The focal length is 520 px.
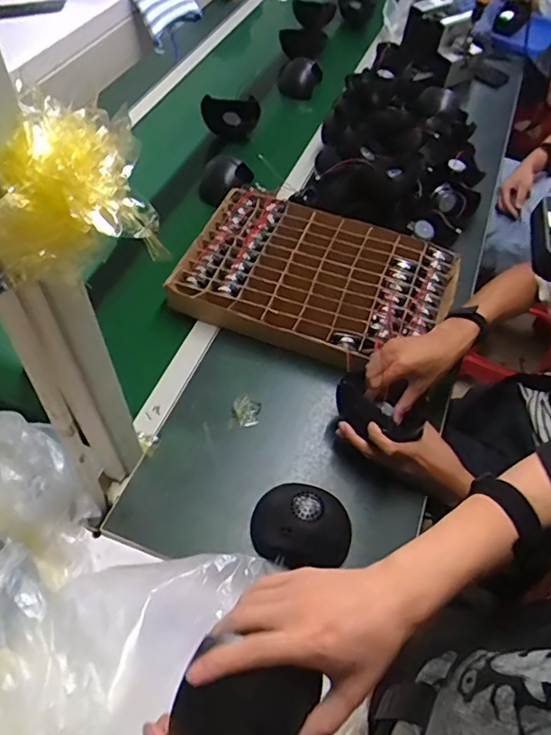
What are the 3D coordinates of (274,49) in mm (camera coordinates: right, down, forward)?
(-4, -872, 1437)

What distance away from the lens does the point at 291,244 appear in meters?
0.955

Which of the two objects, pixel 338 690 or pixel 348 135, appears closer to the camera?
pixel 338 690

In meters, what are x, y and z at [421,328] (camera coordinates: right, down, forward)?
(0.242, -0.065, 0.869)

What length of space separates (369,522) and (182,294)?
0.465m

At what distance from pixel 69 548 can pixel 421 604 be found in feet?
1.539

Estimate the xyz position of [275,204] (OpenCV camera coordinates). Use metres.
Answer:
(-0.001, -0.317, 1.018)

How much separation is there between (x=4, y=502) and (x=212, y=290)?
17.45 inches

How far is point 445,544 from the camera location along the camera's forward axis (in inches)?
15.75

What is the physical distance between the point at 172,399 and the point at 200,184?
51.9 centimetres

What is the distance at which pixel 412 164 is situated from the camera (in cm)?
100.1

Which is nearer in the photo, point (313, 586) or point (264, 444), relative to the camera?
point (313, 586)

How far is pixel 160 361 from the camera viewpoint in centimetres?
127.6

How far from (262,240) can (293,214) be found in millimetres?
92

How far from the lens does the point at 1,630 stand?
19.61 inches

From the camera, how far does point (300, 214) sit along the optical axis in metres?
1.005

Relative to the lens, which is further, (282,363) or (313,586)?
(282,363)

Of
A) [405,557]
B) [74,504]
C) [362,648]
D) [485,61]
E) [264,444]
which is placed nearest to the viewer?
[362,648]

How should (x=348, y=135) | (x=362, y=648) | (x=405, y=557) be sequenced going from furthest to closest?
(x=348, y=135)
(x=405, y=557)
(x=362, y=648)

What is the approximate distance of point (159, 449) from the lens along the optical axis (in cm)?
76.6

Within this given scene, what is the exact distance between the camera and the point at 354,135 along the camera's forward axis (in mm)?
1073

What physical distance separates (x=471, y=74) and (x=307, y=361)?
1.132 metres

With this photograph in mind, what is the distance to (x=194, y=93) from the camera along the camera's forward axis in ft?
3.827
